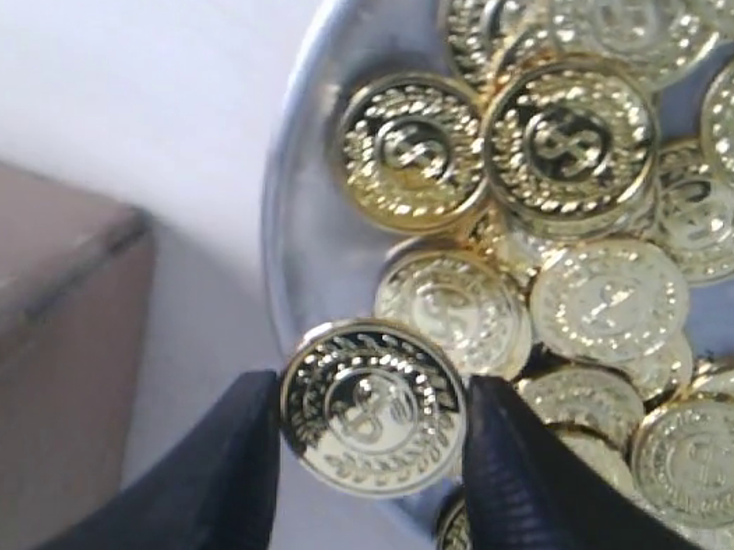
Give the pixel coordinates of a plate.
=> column 281, row 210
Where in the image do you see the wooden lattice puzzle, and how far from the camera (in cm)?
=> No wooden lattice puzzle in view, so I can't say.
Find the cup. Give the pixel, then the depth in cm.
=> I don't see the cup anywhere in the frame.
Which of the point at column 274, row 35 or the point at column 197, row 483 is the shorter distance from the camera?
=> Looking at the point at column 274, row 35 and the point at column 197, row 483, the camera sits closer to the point at column 197, row 483.
